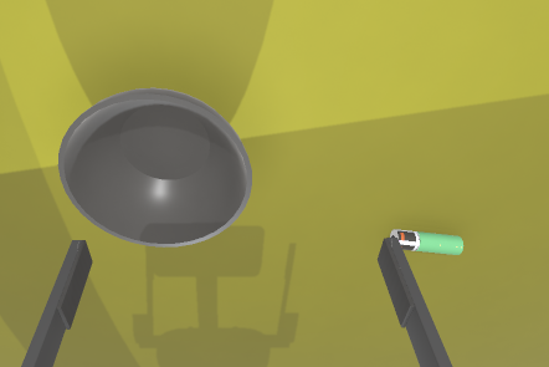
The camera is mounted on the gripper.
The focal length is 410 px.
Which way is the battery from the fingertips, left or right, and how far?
14 cm right.
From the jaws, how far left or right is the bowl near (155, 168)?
5 cm left.
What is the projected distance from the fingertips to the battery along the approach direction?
11 cm.
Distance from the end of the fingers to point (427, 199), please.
21 cm.
